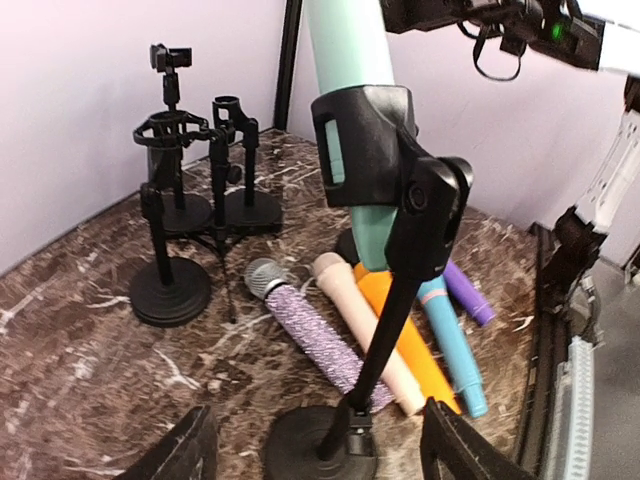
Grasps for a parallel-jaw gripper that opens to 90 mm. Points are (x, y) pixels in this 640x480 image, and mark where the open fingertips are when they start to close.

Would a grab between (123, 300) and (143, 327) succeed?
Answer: No

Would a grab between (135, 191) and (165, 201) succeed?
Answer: Yes

